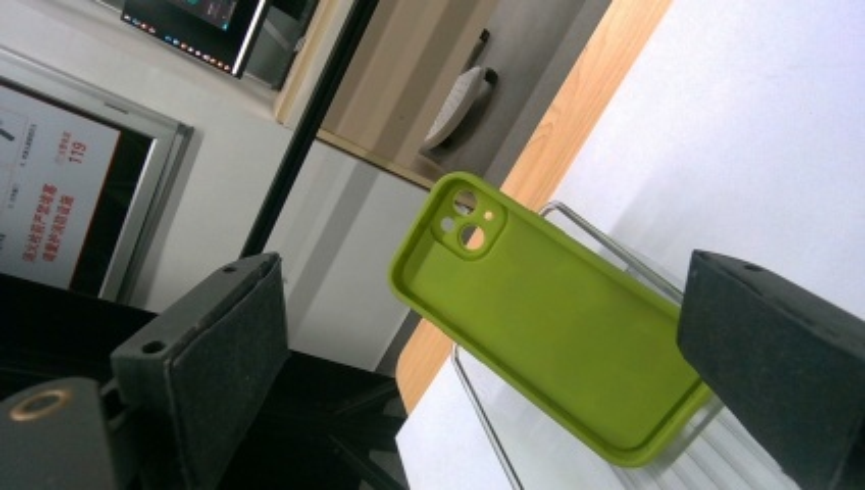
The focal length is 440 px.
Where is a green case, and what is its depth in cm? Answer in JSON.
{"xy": [551, 315], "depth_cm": 21.6}
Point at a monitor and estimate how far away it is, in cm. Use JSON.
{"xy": [209, 27], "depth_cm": 142.7}
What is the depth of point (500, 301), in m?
0.225
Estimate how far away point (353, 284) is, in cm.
148.6
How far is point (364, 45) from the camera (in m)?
1.223
